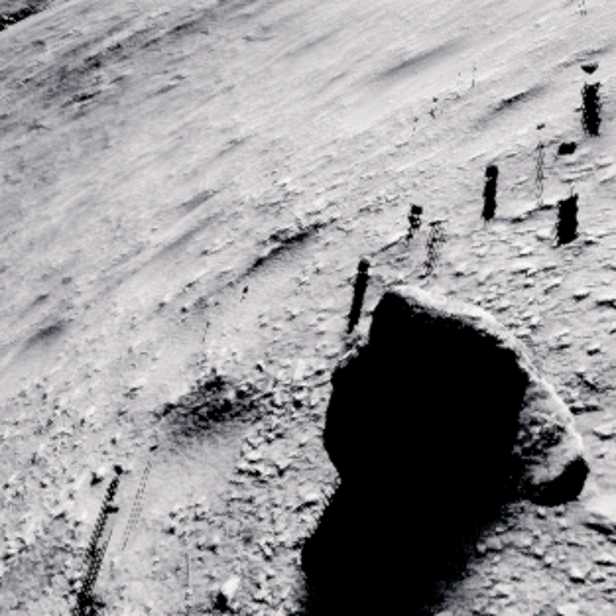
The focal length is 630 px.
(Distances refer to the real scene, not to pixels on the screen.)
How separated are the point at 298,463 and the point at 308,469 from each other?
0.19 feet

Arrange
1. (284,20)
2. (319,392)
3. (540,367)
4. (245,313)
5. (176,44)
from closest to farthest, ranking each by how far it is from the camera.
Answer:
1. (540,367)
2. (319,392)
3. (245,313)
4. (284,20)
5. (176,44)

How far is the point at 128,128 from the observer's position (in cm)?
1274

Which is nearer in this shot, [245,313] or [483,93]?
[245,313]

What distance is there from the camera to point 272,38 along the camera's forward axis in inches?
483

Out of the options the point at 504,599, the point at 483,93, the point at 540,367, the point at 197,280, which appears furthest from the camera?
the point at 197,280

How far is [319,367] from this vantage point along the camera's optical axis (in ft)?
7.18

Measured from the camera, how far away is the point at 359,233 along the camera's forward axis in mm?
2722

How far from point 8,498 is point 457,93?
332 cm

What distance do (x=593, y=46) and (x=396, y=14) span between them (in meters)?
5.00

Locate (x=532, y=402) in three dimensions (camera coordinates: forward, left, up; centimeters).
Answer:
(141, -51, -21)

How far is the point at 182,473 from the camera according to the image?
2314 millimetres

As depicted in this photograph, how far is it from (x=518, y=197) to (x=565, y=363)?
3.01ft

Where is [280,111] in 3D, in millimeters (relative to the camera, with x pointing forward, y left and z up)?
(7220, 306, 2306)

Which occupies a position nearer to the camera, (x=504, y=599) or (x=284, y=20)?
(x=504, y=599)

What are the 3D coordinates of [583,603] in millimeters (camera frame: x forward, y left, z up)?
(1102, -483, -511)

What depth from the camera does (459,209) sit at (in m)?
2.32

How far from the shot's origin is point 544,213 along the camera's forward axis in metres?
2.05

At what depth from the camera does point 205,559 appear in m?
1.89

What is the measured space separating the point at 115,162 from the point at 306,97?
5.25m

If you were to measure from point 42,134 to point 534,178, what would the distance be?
17.5m

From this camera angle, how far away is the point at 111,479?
2.65 metres

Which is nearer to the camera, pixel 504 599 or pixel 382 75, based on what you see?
pixel 504 599
